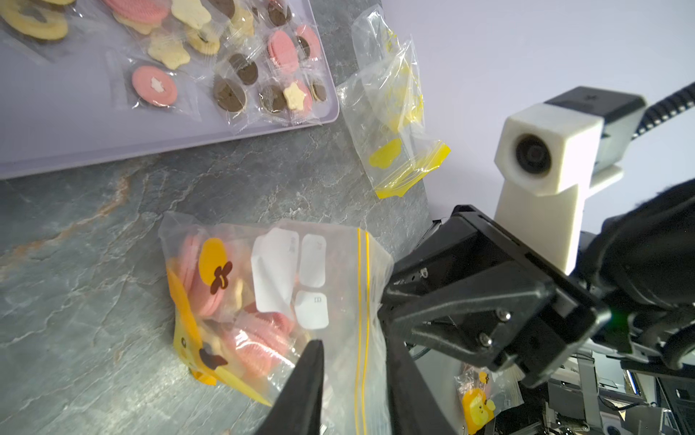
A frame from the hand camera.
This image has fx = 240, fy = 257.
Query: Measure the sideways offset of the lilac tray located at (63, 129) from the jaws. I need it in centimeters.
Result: left 20.0
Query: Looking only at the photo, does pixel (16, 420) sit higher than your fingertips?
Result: no
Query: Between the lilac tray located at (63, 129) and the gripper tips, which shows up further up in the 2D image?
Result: the lilac tray located at (63, 129)
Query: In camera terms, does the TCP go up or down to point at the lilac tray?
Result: up
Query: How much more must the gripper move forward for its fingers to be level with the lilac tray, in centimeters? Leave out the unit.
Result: 11.5
